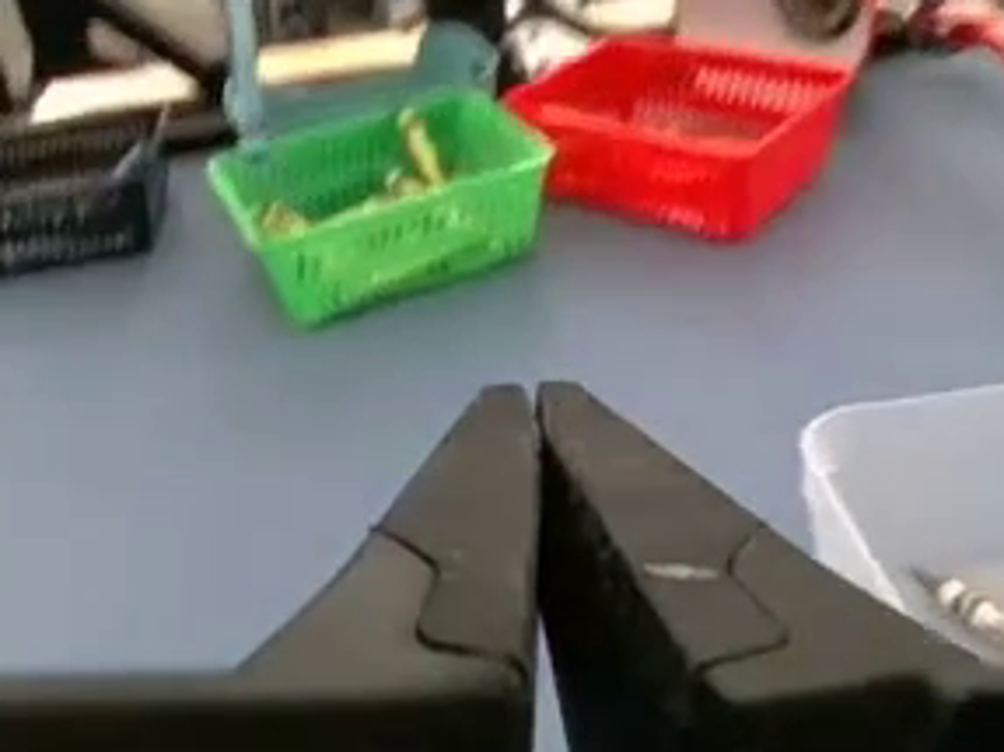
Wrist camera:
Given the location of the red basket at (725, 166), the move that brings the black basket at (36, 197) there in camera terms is 34.5 centimeters to the right, 1.0 centimeters up and 8.6 centimeters back.
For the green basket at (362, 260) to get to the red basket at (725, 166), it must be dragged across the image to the right.
